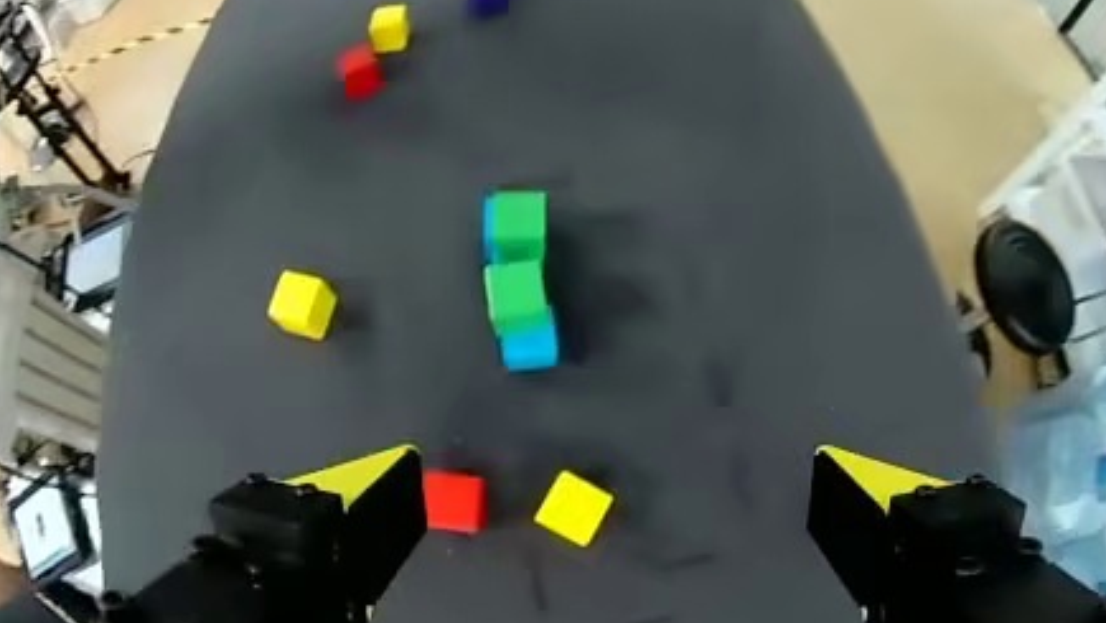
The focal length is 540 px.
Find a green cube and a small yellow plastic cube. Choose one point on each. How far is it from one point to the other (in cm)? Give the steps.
Green cube: at (514, 291), depth ≈ 27.8 cm
Small yellow plastic cube: at (392, 19), depth ≈ 40.5 cm
Offset in the image plane ≈ 27.6 cm
Depth offset = 40.5 − 27.8 = 12.7 cm
Distance = √(offset in the image plane² + depth offset²) = √(27.6² + 12.7²) = 30.4 cm
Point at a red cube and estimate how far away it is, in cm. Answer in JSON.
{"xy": [453, 494], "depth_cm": 25.2}
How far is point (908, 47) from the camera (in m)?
1.81
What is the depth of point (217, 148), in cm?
35.8
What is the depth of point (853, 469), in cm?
9.2
